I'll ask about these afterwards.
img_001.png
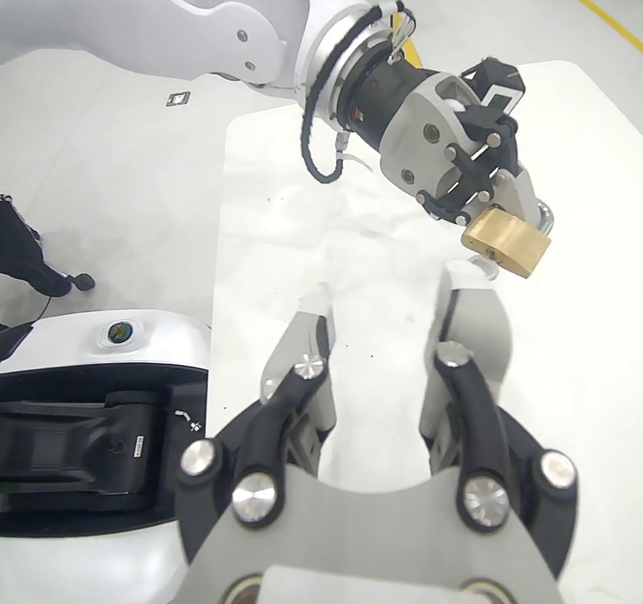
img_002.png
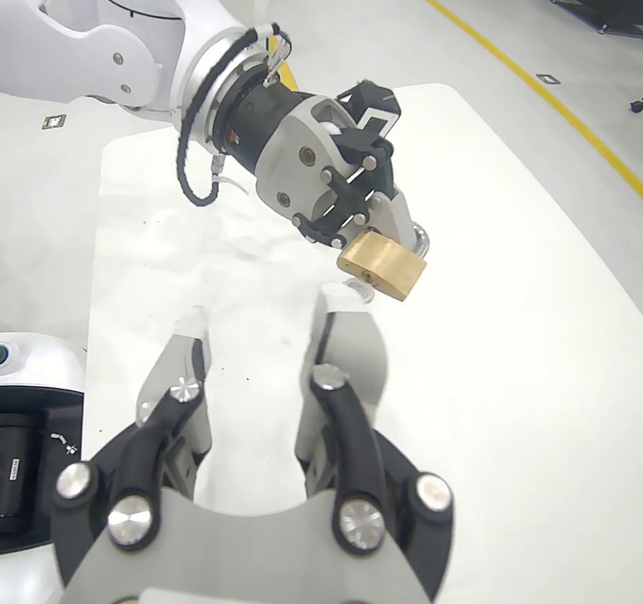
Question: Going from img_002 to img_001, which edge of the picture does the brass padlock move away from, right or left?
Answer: left

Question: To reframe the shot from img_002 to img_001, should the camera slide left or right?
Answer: left

